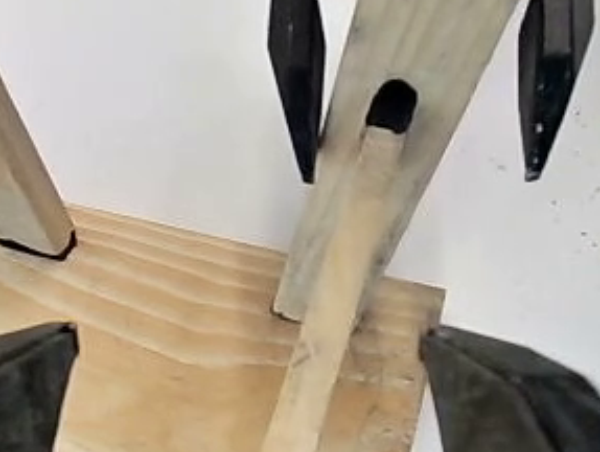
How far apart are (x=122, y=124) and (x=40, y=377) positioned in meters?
0.294

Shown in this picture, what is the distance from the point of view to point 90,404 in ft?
0.851

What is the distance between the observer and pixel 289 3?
19.6 cm

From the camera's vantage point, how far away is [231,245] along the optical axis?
311 millimetres

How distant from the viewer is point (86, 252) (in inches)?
12.09

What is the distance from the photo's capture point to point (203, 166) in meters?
0.342

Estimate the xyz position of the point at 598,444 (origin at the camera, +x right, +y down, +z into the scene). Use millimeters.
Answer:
(30, 22, 66)

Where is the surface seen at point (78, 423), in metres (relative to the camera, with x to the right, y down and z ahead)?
(-0.094, 0.084, 0.254)

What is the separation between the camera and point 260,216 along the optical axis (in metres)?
0.322

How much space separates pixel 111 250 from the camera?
308 mm

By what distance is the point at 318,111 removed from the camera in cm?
20.6

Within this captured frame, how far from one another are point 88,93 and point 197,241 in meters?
0.130

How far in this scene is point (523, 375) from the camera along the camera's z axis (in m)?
0.076

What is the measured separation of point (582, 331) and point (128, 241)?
0.701ft

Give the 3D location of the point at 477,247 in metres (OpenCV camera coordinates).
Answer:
(0.084, 0.011, 0.313)
